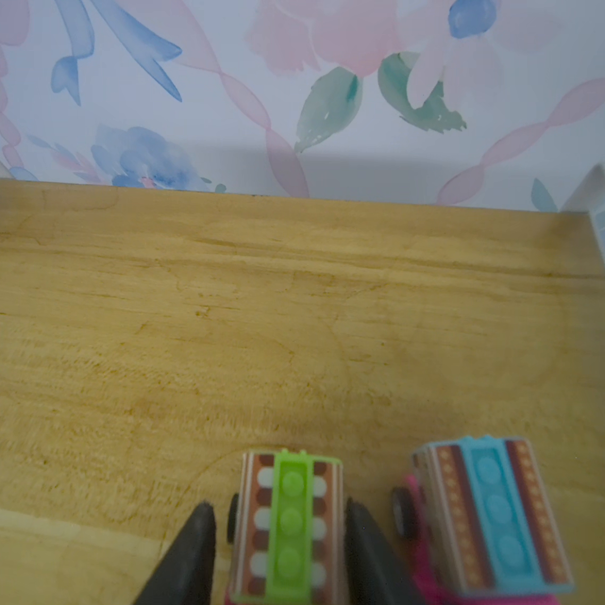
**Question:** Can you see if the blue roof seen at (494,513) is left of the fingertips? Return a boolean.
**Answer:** false

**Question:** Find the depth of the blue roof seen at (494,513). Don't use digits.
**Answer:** eight centimetres

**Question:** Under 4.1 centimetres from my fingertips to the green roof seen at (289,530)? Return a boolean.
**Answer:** true

